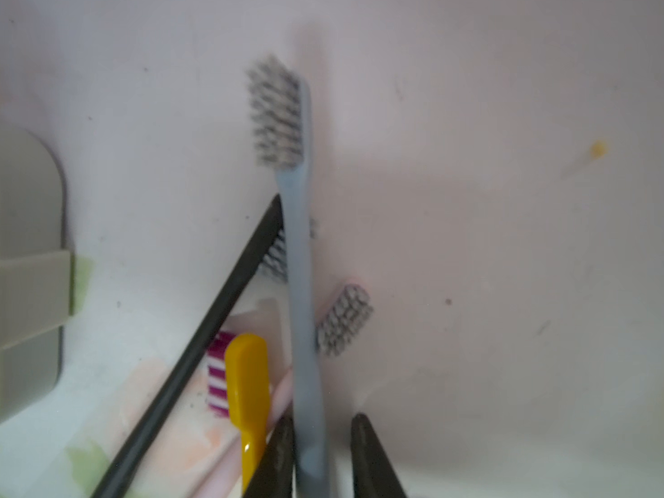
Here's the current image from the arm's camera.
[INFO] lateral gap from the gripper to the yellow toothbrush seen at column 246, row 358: 22 mm left.
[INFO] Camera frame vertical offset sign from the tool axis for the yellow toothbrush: Up.
